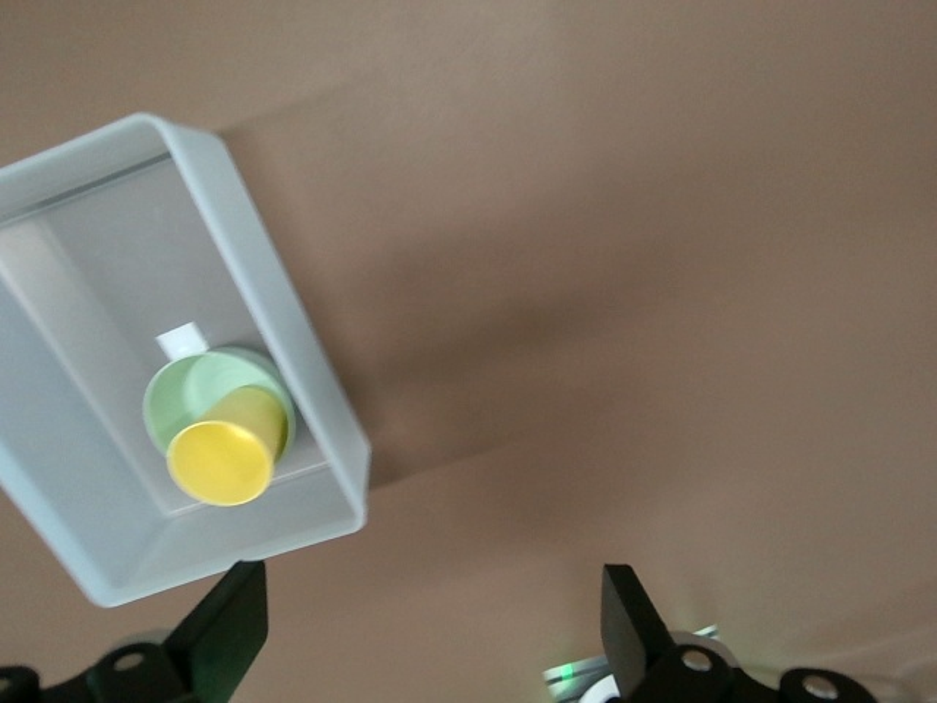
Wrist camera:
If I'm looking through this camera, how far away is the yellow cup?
roughly 43.8 centimeters
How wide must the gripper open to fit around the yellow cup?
roughly 9.7 centimeters
